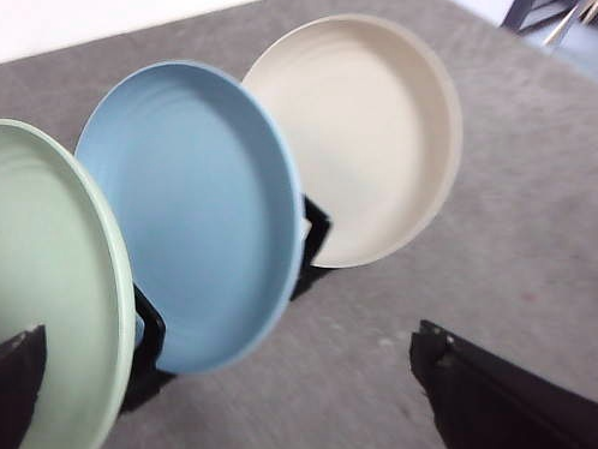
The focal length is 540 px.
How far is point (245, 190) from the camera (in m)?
0.354
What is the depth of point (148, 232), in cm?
40.7
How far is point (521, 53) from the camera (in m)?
0.849
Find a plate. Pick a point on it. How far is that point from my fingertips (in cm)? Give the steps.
Where the fingertips would meet: pixel (232, 341), depth ≈ 13.3 cm
Plate: pixel (360, 97), depth ≈ 46.4 cm
Ahead = object depth - fingertip depth = 46.4 - 13.3 = 33.1 cm
Right of the fingertips ≈ 10.9 cm
Down from the fingertips ≈ -14.1 cm
Total distance = √(ahead² + right² + down²) = √(33.1² + 10.9² + (-14.1)²) = 37.6 cm
